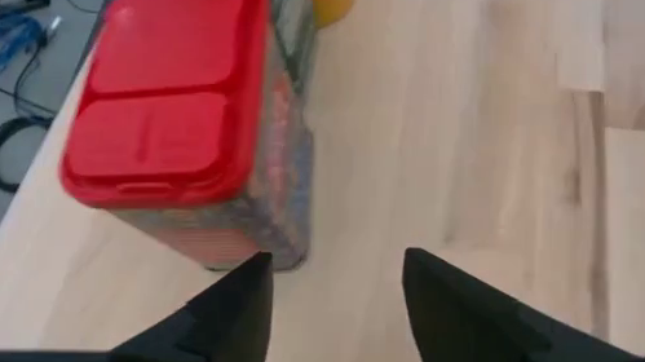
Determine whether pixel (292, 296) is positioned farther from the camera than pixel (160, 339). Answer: Yes.
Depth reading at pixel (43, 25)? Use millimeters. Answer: About 1647 millimetres.
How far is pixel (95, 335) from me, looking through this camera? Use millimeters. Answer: I'd estimate 161 millimetres.
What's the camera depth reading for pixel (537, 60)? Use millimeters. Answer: Pixel (537, 60) sits about 352 millimetres away.
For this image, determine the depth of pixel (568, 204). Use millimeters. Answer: The camera is 301 millimetres from pixel (568, 204).
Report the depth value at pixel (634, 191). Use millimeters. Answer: I'd say 298 millimetres.
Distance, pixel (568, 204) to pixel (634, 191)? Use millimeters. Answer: I get 45 millimetres.
